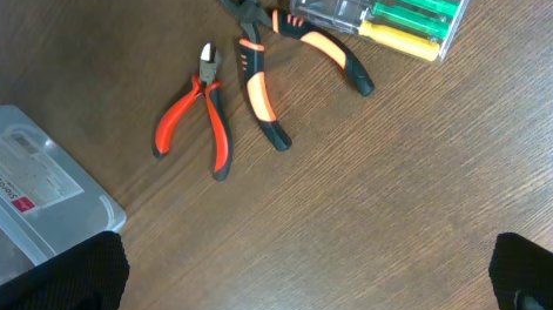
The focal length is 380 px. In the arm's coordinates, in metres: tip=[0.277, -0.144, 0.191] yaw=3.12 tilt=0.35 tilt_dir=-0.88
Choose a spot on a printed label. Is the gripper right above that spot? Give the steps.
Printed label: pixel (6, 159)
Spot straight below the gripper: (370, 116)
Gap right in the image ≈ -0.289 m
Gap up in the image ≈ -0.039 m
Image right, in the arm's axes = (cos(yaw), sin(yaw)) = (cos(3.12), sin(3.12)) = (-1.000, 0.022)
Image up, in the arm's axes = (-sin(yaw), cos(yaw)) = (-0.022, -1.000)
Move = gap right × image right + gap up × image up = -0.289 × (-1.000, 0.022) + (-0.039) × (-0.022, -1.000) = (0.290, 0.033) m
Target = tip + move = (0.277, -0.144) + (0.290, 0.033) = (0.567, -0.111) m
Distance to move = √(0.290² + 0.033²) = 0.292 m
Lined up (within 0.02 m)? 0.292 ≥ 0.02, so no
